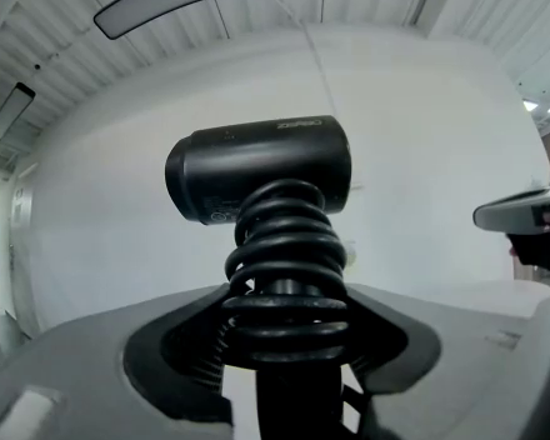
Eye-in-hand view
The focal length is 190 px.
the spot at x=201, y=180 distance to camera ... 0.120 metres.
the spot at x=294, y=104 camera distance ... 0.906 metres.
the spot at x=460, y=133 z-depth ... 0.761 metres.
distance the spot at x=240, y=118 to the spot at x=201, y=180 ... 0.990 metres.
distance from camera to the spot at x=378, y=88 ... 0.848 metres.
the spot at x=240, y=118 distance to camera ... 0.941 metres.
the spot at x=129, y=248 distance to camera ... 0.973 metres.
